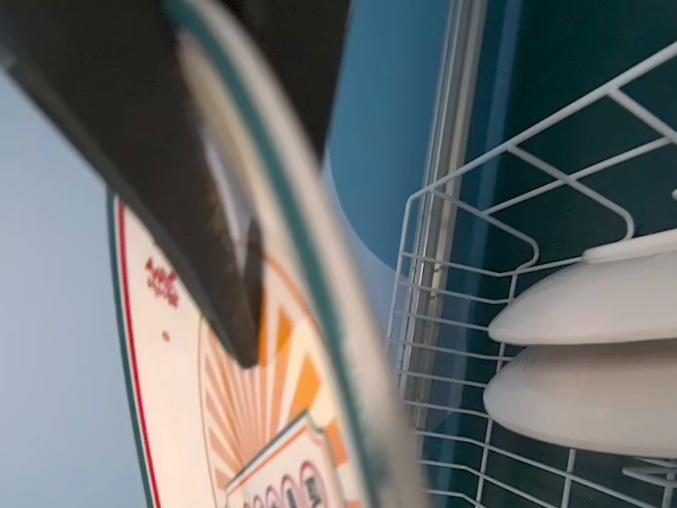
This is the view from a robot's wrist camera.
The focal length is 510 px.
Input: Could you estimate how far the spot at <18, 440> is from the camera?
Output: 42.4 cm
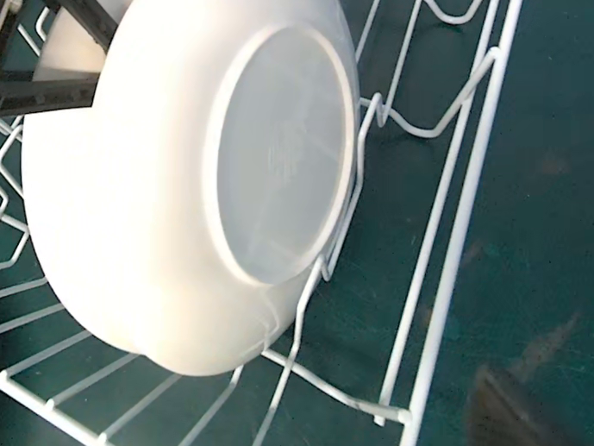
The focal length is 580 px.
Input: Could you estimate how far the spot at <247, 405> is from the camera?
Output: 34.8 cm
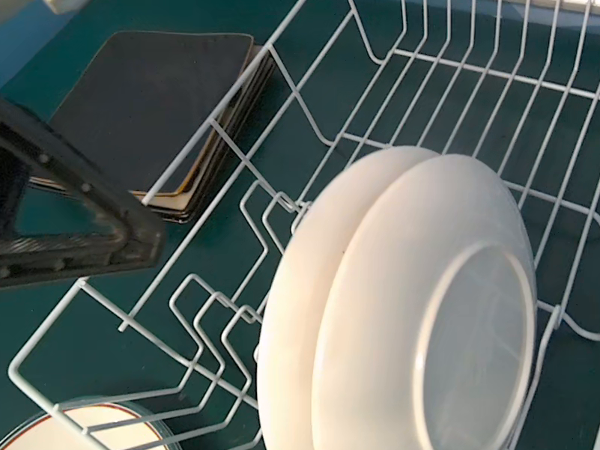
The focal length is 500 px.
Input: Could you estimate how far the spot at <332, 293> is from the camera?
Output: 22.3 cm
